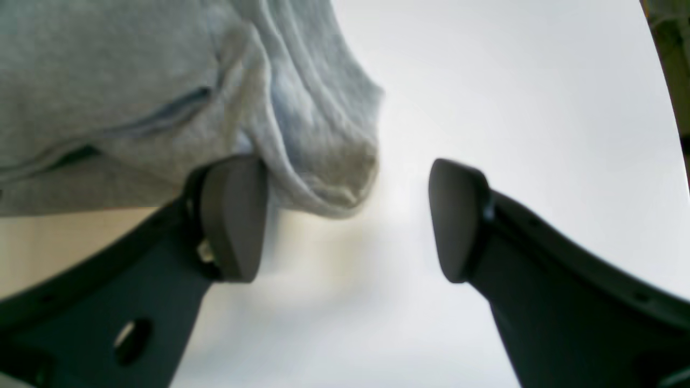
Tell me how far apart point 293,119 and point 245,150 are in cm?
2.7

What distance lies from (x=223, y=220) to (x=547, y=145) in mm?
178

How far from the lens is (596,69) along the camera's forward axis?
6.83 inches

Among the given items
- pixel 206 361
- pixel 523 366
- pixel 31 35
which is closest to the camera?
pixel 523 366

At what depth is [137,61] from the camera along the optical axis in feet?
0.379

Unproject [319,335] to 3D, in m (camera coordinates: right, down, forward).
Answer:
(-0.014, 0.073, 0.154)

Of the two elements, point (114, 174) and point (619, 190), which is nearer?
point (114, 174)

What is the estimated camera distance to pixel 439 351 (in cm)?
15.7

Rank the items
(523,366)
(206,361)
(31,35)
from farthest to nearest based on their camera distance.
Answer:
(206,361) > (31,35) > (523,366)

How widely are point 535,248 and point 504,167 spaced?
120 mm

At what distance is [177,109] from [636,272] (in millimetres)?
249

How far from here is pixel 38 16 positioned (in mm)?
114

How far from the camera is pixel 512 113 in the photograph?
0.556 ft

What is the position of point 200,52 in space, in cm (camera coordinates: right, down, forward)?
(-5.8, -5.7, 11.7)

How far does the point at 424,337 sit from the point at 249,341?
9.2cm

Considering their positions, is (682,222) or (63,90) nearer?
(63,90)

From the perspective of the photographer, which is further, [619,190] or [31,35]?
[619,190]

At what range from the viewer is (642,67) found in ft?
0.573

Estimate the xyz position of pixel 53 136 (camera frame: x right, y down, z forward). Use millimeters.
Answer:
(-114, -23, 113)

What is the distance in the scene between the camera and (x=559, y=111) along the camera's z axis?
171 mm

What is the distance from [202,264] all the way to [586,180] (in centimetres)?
20.0

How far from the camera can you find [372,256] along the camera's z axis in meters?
0.159

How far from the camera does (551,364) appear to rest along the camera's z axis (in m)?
0.060
